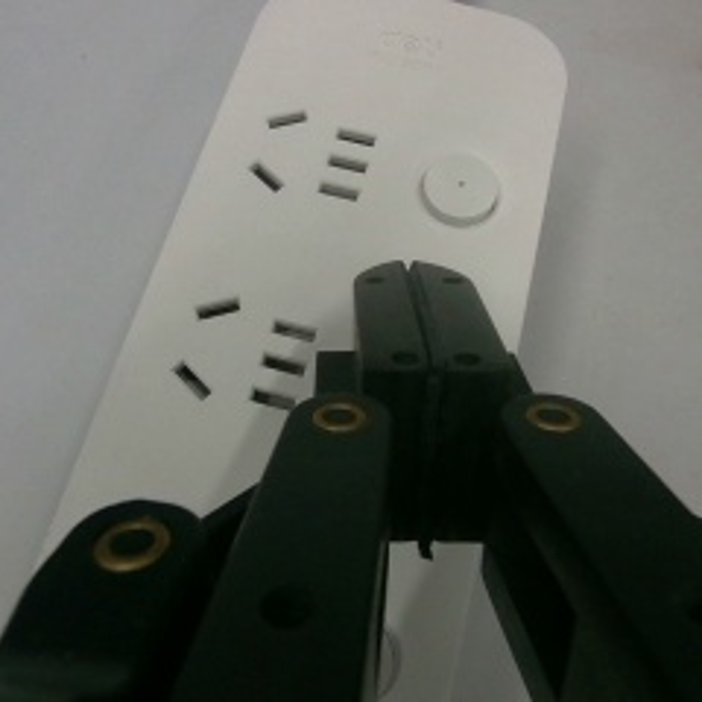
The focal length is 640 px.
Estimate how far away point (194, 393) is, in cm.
11.0
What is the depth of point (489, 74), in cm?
13.2
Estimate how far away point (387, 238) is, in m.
0.12
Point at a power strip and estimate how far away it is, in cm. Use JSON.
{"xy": [329, 232], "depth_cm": 12.0}
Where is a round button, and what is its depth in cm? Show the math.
Position in the image: (460, 191)
Edge pixels: (422, 190), (498, 190)
Apparent size = 498 − 422 = 76 px
Physical size ≈ 1.5 cm
Depth = focal length × physical size ÷ apparent size = 640 × 1.5 ÷ 76 = 12.6 cm
